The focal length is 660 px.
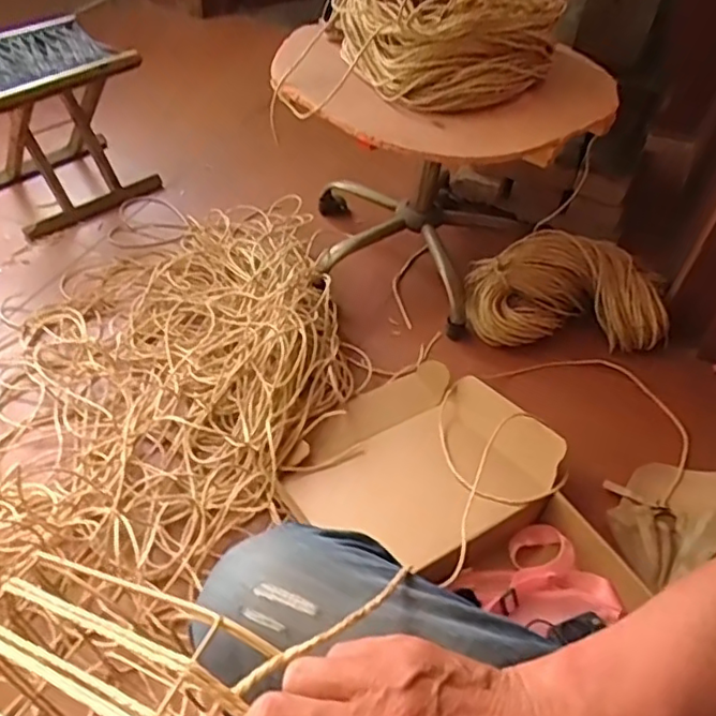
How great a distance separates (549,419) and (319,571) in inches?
32.92

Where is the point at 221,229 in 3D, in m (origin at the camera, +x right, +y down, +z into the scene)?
(-0.280, -0.263, 1.346)

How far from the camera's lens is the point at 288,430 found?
1028 mm

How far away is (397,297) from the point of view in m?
1.262

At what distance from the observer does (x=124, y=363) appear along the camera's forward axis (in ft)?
3.590

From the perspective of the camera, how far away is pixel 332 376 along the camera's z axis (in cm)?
108.6

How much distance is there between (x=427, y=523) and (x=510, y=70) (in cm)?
65.1

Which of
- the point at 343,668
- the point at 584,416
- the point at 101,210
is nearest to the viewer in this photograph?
the point at 343,668

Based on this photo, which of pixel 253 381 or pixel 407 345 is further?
pixel 407 345

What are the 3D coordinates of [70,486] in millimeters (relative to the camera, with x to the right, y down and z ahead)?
(-415, 185, 946)

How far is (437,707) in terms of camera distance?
0.286 m

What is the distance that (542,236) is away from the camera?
1.189 m

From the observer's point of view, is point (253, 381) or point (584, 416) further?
point (584, 416)

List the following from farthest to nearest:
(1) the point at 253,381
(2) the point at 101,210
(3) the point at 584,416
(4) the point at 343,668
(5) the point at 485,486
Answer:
1. (2) the point at 101,210
2. (3) the point at 584,416
3. (1) the point at 253,381
4. (5) the point at 485,486
5. (4) the point at 343,668

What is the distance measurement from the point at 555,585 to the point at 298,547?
1.919 ft

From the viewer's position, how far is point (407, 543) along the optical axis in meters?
0.921

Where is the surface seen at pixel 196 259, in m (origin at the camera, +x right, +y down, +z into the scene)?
(-0.307, -0.186, 1.248)

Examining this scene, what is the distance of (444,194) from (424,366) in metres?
0.543

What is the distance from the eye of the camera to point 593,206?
1346 mm

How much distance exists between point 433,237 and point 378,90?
1.088 feet

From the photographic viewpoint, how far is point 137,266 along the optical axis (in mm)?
1264

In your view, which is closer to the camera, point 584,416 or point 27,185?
point 584,416

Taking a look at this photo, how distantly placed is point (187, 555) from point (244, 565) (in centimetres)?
50.9
